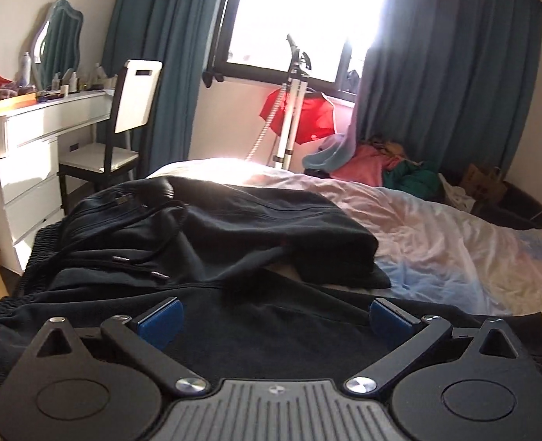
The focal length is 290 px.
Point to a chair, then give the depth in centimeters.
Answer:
(118, 130), 123.1 centimeters

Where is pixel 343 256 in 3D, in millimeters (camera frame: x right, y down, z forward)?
(131, 65, 515)

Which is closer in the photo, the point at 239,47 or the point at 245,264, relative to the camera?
the point at 245,264

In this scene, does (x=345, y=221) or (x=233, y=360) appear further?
(x=345, y=221)

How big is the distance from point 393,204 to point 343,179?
2.309ft

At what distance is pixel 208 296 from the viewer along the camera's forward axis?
14.40 inches

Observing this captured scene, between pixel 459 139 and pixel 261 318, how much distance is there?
2062 millimetres

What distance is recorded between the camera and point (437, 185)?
4.597 feet

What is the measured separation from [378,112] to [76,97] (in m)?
1.722

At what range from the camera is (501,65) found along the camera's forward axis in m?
1.387

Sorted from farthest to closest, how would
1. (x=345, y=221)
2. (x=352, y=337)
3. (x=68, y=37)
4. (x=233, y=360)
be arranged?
(x=68, y=37) → (x=345, y=221) → (x=352, y=337) → (x=233, y=360)

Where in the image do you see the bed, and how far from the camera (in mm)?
(449, 239), 740 mm

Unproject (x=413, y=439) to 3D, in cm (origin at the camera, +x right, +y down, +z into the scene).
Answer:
(2.7, 4.1, 3.9)

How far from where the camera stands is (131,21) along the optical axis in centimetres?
152.6

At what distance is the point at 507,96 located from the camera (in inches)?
59.37

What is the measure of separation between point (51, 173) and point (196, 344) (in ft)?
4.092

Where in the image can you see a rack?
(292, 112)

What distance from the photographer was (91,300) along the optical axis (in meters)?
0.294

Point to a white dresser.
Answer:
(20, 141)

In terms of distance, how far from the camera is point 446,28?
4.512ft

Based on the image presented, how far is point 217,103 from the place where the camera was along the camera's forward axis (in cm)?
182.5
